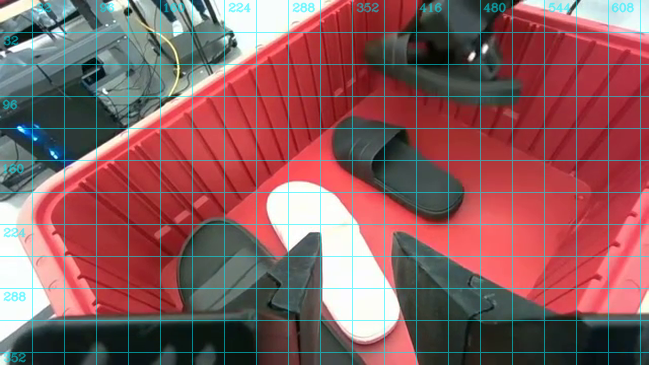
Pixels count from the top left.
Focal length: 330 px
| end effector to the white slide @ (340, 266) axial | 25.3 cm |
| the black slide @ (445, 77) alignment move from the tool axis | right: 12.7 cm and up: 4.4 cm |
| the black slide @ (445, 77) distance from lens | 38.2 cm |
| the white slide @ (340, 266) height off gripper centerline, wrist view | down: 17.8 cm |
